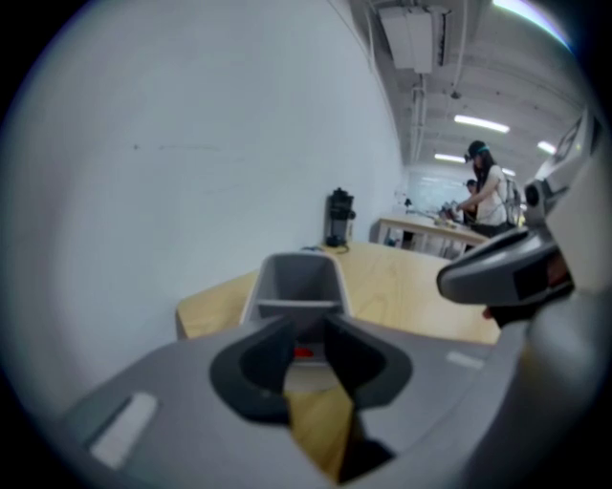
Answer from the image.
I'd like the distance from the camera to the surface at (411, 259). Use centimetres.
39.6cm
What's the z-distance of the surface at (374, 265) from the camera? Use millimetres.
358mm
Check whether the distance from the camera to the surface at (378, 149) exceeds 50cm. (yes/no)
yes
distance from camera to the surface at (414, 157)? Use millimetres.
3770mm
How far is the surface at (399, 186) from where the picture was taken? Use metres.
2.905m
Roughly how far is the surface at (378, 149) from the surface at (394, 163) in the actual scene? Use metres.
1.615m
